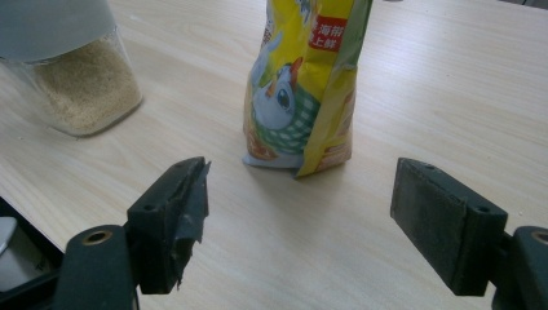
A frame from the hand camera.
1. Please compare point (353, 156) and point (341, 60) and say which is nearer to the camera.
[1] point (341, 60)
[2] point (353, 156)
1
2. Out of point (102, 123) and point (490, 38), which one is the farther away?
[1] point (490, 38)
[2] point (102, 123)
1
3. Which lies at a shorter distance from the camera: point (489, 224) or point (109, 180)?
[1] point (489, 224)
[2] point (109, 180)
1
4. what is distance between point (489, 224) and point (445, 103)
[1] 9 inches
[2] 19 inches
[3] 40 inches
[4] 85 inches
1
5. What's the distance between point (102, 123) and point (109, 180)? A rough figure will do.
2 inches
6. Estimate the camera's range to point (445, 103).
[1] 16 inches
[2] 27 inches
[3] 10 inches
[4] 45 inches
3
